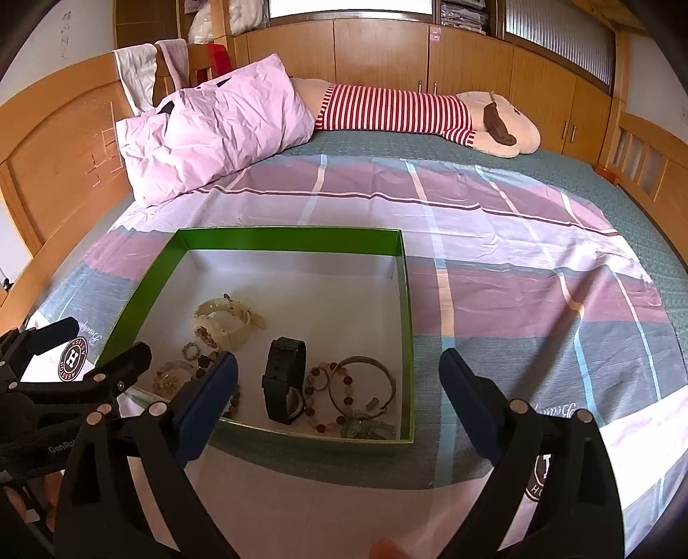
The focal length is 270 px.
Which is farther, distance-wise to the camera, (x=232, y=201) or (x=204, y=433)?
(x=232, y=201)

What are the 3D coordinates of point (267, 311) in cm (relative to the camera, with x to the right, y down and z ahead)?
(-8.2, 3.5, 29.0)

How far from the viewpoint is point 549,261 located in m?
0.330

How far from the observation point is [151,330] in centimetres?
24.2

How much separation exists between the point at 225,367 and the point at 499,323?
0.933ft

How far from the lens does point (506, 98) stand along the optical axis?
30.51 inches

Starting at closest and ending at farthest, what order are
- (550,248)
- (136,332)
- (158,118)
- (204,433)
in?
(204,433)
(136,332)
(550,248)
(158,118)

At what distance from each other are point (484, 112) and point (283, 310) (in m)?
0.885

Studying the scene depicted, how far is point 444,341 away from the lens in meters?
0.255

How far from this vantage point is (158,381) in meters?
0.219

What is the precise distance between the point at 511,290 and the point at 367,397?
234 millimetres

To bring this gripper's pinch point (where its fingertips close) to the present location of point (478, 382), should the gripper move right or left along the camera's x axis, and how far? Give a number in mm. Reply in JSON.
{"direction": "right", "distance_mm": 50}

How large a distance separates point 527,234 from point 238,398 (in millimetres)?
496

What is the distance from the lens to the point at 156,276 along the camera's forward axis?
0.832ft

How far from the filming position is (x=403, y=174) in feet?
1.725

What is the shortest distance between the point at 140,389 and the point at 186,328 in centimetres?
13.0

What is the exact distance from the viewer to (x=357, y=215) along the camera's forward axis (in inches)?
16.58

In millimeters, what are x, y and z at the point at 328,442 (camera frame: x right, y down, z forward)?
(-7, 98, 138)

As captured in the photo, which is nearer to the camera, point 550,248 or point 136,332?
point 136,332

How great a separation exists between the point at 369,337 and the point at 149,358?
0.658 feet

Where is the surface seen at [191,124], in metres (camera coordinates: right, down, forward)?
(-0.345, -0.359, 0.463)

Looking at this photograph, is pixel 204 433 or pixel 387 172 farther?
pixel 387 172

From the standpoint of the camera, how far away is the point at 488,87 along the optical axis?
2.522ft

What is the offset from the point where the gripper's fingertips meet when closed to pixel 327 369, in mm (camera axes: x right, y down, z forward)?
(-13, 46, 108)

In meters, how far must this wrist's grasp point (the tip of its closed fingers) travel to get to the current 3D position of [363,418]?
0.108

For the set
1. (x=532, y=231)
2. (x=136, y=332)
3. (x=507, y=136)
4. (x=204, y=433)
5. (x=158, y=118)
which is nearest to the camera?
(x=204, y=433)

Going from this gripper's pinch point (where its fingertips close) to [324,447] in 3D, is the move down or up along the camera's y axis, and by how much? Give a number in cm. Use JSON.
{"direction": "down", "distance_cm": 8.3}
